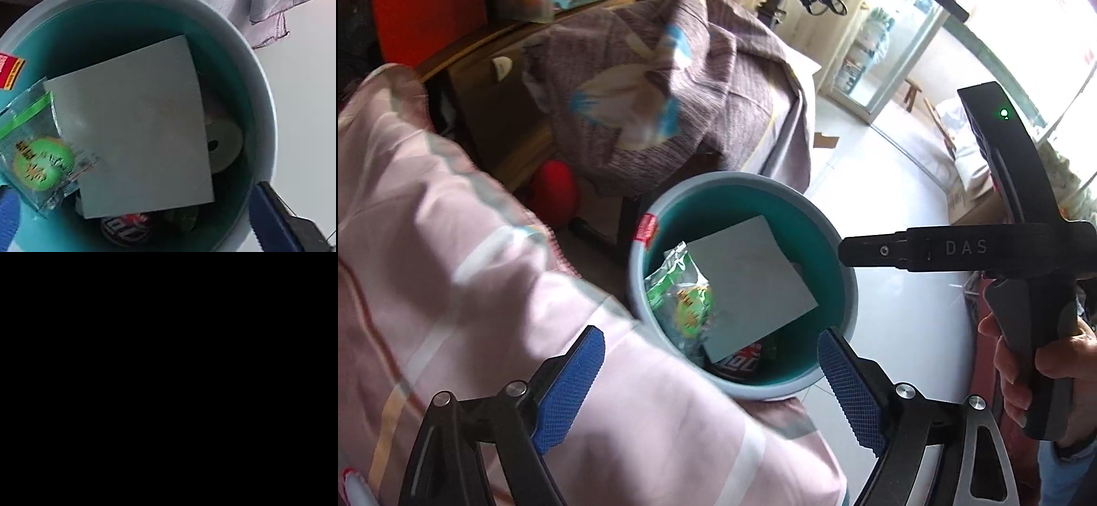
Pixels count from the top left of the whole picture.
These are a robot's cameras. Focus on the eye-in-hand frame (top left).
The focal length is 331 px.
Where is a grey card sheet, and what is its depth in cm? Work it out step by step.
Position in the image: (140, 126)
Edge pixels: (115, 58), (158, 209)
Apparent size = sqrt((158 - 115)^2 + (209 - 58)^2) = 157 px
Physical size: about 12.5 cm
Depth = focal length * physical size / apparent size = 331 * 12.5 / 157 = 26.4 cm
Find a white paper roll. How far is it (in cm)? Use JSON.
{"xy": [226, 142], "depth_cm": 26.3}
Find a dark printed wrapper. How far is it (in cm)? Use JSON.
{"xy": [126, 228], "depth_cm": 29.3}
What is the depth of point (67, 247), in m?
0.262
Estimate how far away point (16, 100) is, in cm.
27.7
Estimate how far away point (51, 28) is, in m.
0.267
